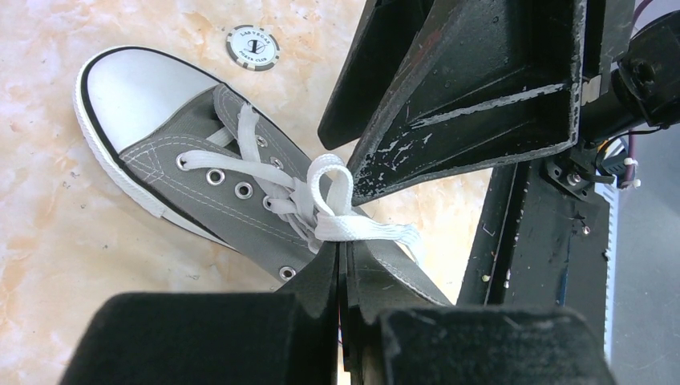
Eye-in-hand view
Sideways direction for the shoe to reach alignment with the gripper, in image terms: right.
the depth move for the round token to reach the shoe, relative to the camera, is closer
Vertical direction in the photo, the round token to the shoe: down.
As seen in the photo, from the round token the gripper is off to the right.
